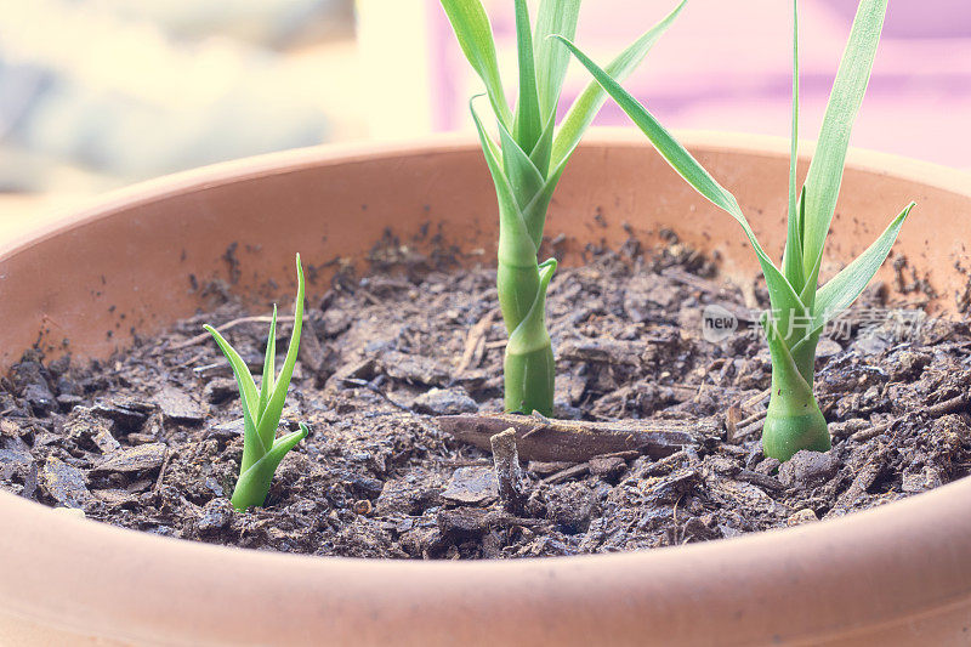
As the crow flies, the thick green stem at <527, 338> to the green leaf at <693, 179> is 4 in.
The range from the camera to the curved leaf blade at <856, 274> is 19 in.
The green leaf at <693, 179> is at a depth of 18 in.
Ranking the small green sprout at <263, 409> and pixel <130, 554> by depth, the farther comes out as the small green sprout at <263, 409>.
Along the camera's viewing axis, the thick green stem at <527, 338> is 21 in out.
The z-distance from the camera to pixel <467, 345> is 24 in.
